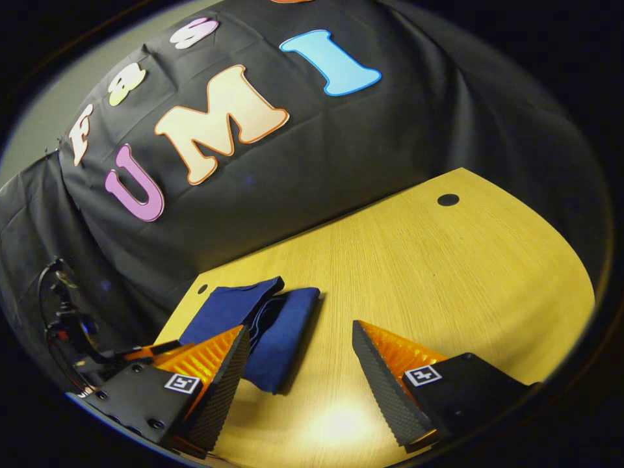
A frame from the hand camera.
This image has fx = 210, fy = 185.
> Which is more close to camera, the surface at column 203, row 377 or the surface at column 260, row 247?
surface at column 203, row 377
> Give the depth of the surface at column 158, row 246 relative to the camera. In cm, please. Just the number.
66.9
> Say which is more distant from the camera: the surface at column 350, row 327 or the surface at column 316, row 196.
surface at column 316, row 196
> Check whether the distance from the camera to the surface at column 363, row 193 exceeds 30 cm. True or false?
True.
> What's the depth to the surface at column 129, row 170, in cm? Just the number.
48.8
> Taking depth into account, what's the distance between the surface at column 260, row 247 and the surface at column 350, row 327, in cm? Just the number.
44.3
